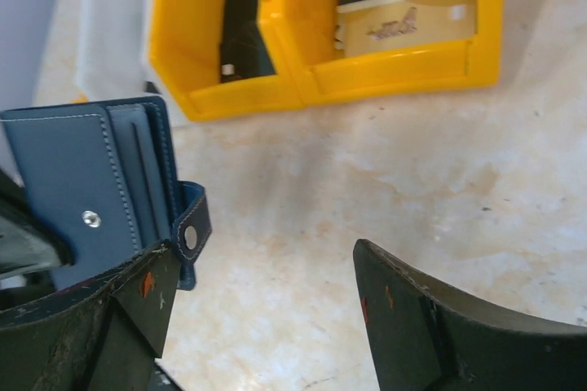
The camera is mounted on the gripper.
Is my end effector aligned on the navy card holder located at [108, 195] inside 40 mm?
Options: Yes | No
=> No
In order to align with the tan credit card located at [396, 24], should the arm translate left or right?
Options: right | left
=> right
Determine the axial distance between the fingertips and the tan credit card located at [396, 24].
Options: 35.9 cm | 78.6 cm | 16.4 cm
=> 16.4 cm
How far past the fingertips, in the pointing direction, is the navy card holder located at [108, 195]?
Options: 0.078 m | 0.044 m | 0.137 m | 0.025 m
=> 0.025 m
